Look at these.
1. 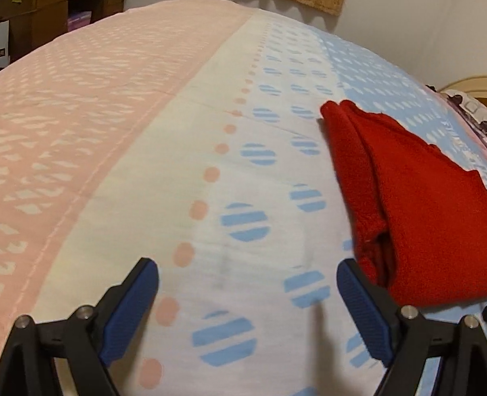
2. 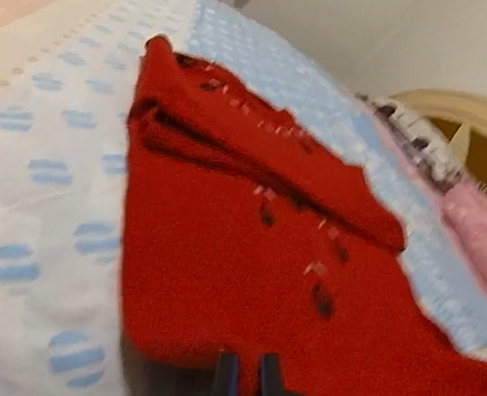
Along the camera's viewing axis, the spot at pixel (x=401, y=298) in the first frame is 0.130 m out.
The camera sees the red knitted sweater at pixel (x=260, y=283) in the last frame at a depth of 0.241 m.
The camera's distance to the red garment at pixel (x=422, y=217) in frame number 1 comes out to 0.172 m.
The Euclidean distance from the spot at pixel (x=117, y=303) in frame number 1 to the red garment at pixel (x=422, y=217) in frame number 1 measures 0.222 m.
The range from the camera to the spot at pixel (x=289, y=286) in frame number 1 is 0.133 m.
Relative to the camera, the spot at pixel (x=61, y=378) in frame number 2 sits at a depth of 0.128 m.
